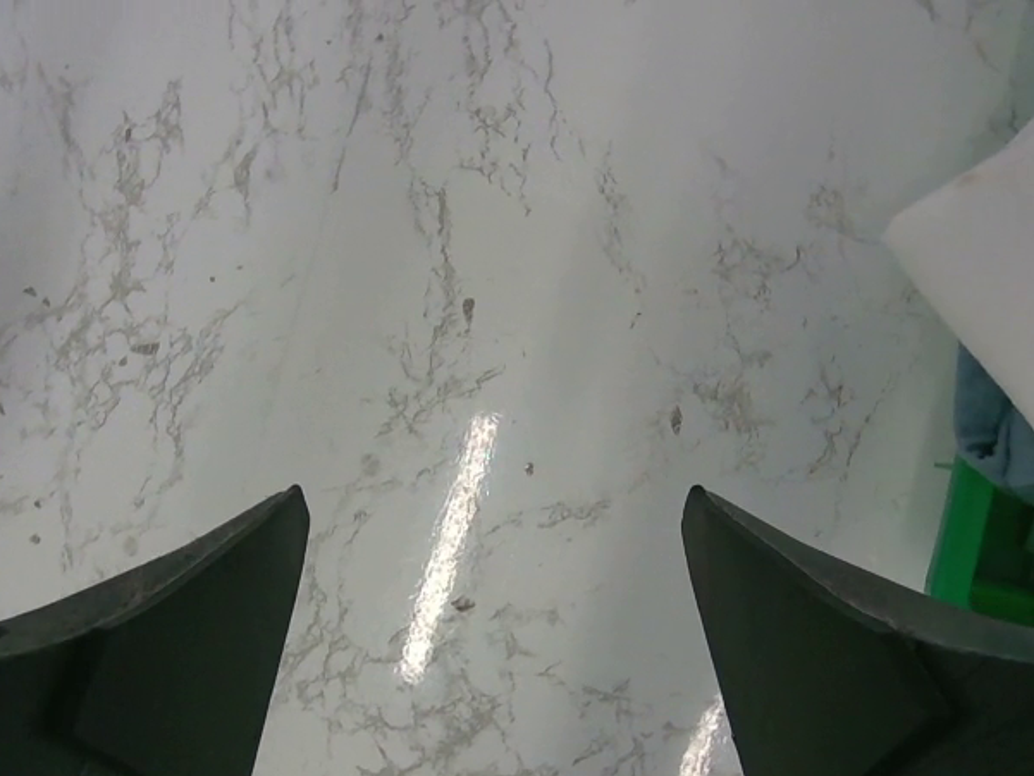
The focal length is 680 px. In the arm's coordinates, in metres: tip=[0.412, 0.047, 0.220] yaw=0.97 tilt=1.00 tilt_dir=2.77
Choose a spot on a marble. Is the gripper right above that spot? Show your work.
Marble: pixel (494, 274)
Going straight down, the gripper lands at: (628, 492)
Gap right in the picture ≈ -0.070 m
Gap up in the picture ≈ 0.119 m
Picture right, in the arm's axes = (cos(yaw), sin(yaw)) = (cos(0.97), sin(0.97)) = (0.565, 0.825)
Picture up, in the arm's axes = (-sin(yaw), cos(yaw)) = (-0.825, 0.565)
Move = gap right × picture right + gap up × picture up = -0.070 × (0.565, 0.825) + 0.119 × (-0.825, 0.565) = (-0.138, 0.009) m
Target = tip + move = (0.412, 0.047) + (-0.138, 0.009) = (0.274, 0.056) m
Distance to move = √((-0.138)² + 0.009²) = 0.138 m
Lined up (within 0.02 m)? 0.138 ≥ 0.02, so no
